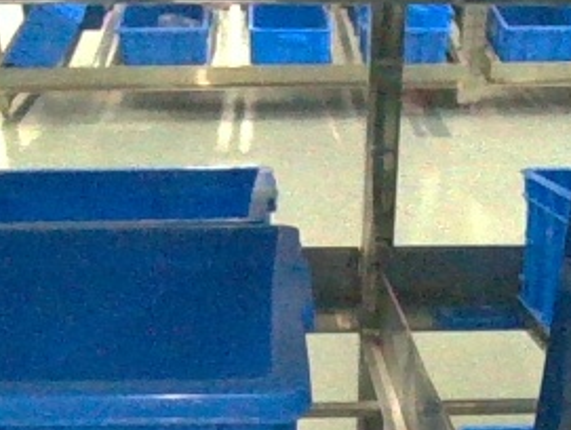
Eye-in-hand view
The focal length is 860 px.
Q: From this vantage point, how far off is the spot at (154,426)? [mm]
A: 369 millimeters
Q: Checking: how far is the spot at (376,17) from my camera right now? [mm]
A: 945 millimeters
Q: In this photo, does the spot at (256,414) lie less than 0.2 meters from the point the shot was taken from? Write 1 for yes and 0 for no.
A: 0
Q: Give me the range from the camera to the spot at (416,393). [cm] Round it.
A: 74 centimeters
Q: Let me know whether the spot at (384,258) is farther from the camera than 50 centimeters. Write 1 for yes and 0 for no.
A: 1
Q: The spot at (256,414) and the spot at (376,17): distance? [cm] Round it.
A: 66 centimeters
